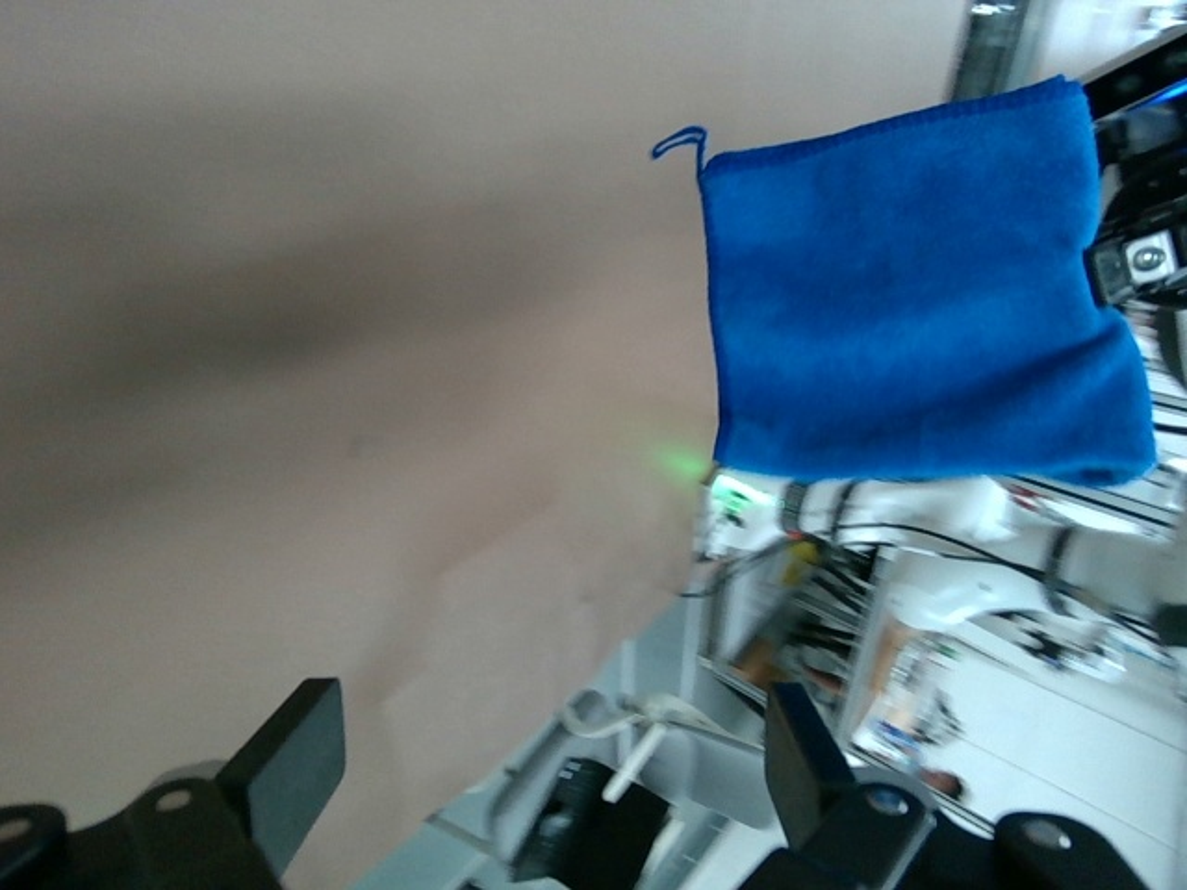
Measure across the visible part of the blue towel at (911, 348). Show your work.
True size ≈ 15.7 cm
Opposite edges: (881, 123), (929, 477)
Apparent size = sqrt((929 - 881)^2 + (477 - 123)^2) = 357 px
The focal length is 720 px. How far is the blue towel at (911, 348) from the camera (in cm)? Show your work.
Depth = focal length * true size / apparent size = 720 * 15.7 / 357 = 31.7 cm
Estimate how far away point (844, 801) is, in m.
0.107
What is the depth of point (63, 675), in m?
0.467
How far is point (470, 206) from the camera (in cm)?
59.8
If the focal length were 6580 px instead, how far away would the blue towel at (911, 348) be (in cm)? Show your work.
Depth = focal length * true size / apparent size = 6580 * 15.7 / 357 = 289.4 cm
